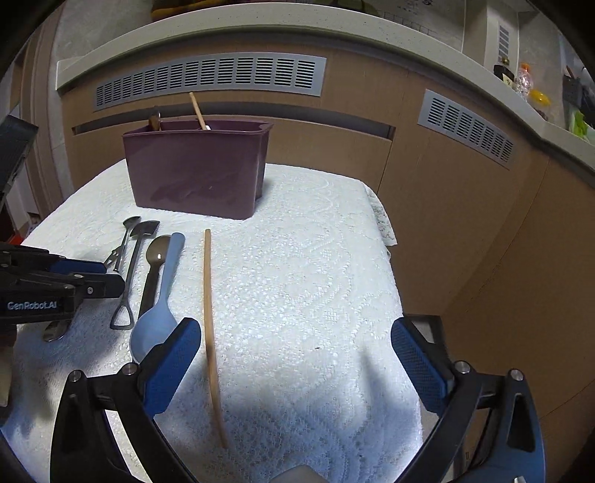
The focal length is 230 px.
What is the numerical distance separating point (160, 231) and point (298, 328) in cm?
18.4

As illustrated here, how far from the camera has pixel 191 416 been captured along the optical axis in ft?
0.33

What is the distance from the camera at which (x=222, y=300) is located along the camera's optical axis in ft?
0.56

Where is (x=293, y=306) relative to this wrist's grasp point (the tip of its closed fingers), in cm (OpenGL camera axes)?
(-0.3, -0.7, -4.9)

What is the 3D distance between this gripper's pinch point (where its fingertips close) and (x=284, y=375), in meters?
0.04

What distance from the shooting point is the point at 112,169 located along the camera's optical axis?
0.35m

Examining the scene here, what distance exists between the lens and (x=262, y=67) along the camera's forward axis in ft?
1.02

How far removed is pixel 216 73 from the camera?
0.31 m

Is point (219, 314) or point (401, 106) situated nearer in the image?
point (219, 314)

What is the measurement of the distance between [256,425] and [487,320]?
67.3 cm

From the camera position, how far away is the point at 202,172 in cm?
22.2

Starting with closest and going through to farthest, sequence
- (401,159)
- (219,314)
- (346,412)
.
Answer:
1. (346,412)
2. (219,314)
3. (401,159)

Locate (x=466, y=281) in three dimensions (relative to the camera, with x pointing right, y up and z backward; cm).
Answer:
(54.0, -9.2, -57.5)

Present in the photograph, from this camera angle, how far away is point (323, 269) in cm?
21.5

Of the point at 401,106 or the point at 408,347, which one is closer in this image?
the point at 408,347

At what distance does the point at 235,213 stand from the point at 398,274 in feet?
1.62

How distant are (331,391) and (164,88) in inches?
22.01

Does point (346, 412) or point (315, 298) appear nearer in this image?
point (346, 412)

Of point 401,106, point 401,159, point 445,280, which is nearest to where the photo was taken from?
point 401,106

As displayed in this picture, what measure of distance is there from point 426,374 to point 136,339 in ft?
0.55

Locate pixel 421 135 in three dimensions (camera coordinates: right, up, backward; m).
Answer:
(0.245, 0.227, -0.355)

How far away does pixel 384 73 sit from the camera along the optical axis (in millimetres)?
293

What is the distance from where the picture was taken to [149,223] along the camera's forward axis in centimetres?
23.0

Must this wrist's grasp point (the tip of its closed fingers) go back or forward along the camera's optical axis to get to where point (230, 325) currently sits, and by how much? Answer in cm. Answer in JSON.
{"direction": "forward", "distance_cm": 2.7}

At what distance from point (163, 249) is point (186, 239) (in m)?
0.03

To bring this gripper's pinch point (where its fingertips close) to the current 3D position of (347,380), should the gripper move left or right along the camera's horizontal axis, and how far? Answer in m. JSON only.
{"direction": "right", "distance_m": 0.034}

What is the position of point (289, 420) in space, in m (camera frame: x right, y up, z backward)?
(-0.004, -0.100, -0.110)
